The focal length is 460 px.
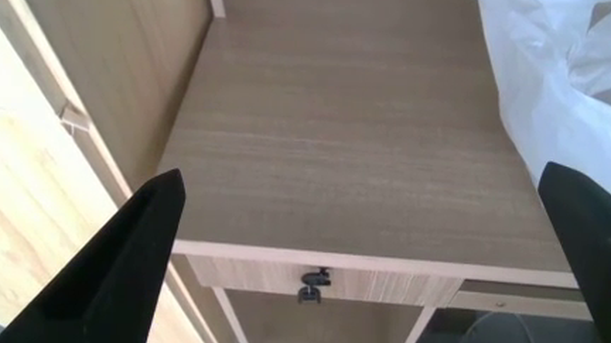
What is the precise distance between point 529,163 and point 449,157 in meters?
0.10

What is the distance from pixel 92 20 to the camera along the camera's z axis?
0.37 metres

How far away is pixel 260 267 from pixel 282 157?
0.366 feet

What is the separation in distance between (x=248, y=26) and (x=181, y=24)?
0.09 m

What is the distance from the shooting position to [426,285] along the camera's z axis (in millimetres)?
475

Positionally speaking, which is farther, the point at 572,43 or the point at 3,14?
the point at 572,43

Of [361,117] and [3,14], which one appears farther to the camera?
[361,117]

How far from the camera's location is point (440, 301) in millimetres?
512

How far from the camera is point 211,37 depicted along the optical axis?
57.3cm

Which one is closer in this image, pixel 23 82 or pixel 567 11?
pixel 23 82

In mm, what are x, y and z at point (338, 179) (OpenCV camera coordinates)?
(30, 9, 448)

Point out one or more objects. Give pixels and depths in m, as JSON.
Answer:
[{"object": "small black fitting", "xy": [316, 285], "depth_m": 0.442}]

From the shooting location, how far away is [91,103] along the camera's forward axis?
1.231 ft

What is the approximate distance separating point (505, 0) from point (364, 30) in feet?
0.79

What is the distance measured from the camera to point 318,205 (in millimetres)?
431

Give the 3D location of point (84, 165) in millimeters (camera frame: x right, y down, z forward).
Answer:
(-188, -4, 398)

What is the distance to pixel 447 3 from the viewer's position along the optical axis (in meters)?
0.63

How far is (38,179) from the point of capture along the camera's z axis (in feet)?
1.41
